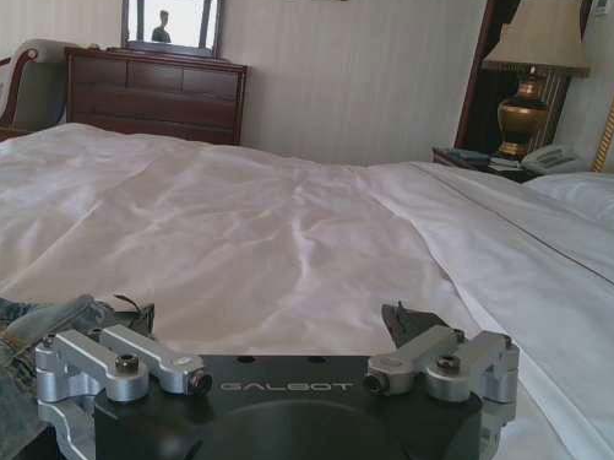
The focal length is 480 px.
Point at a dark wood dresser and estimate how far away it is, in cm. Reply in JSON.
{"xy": [128, 92], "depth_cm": 306.7}
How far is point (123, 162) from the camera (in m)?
1.213
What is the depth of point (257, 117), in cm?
356.6
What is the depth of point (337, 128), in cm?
356.3
